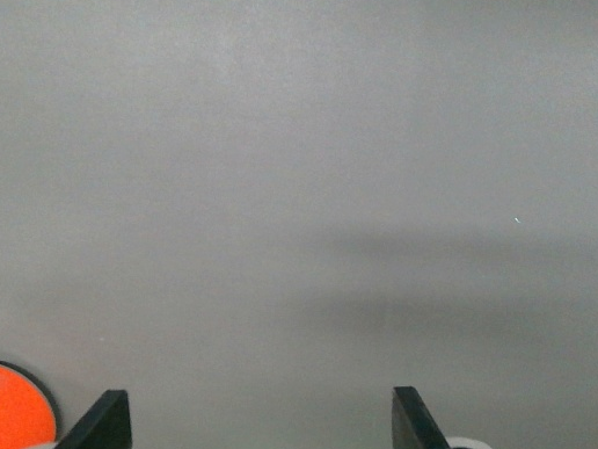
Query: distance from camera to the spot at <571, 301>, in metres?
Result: Around 0.553m
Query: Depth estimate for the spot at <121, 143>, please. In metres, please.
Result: Around 0.534m
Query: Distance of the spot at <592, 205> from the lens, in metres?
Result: Around 0.526m
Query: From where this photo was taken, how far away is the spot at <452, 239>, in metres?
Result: Around 0.542m
